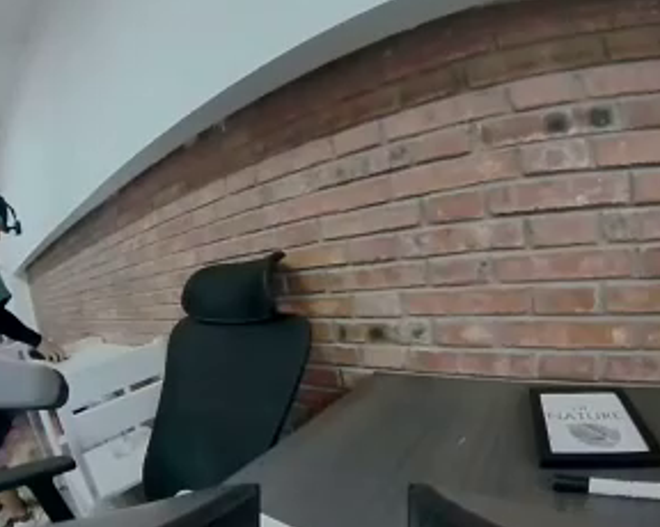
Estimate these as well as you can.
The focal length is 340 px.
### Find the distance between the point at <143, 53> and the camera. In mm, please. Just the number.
923

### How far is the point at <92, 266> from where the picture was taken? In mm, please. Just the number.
1659

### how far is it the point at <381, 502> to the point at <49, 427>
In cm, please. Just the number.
130

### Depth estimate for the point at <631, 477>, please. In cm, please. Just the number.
25

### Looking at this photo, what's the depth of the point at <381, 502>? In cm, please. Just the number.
31

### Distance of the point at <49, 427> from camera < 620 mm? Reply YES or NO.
NO

